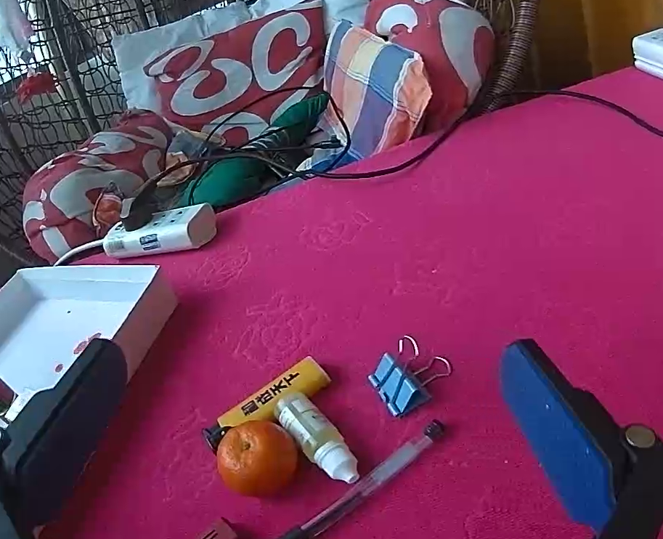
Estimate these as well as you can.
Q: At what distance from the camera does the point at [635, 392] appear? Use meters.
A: 0.178 m
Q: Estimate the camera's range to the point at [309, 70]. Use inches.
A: 30.4 in
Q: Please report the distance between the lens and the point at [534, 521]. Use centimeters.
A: 15.6 cm
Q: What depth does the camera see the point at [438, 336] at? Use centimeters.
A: 25.7 cm
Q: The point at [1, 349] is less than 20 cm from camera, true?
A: No
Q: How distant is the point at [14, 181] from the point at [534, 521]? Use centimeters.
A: 81.1 cm
